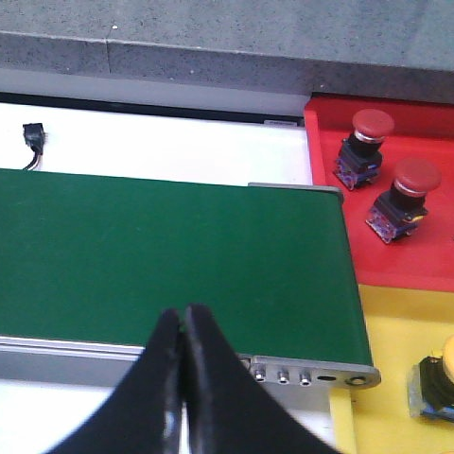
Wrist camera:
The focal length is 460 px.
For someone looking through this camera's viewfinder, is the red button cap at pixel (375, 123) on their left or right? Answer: right
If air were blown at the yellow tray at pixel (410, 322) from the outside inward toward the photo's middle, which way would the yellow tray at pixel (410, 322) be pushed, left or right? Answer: left
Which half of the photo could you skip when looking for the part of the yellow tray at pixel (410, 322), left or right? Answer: left
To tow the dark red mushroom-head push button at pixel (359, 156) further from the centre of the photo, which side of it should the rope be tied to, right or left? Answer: right
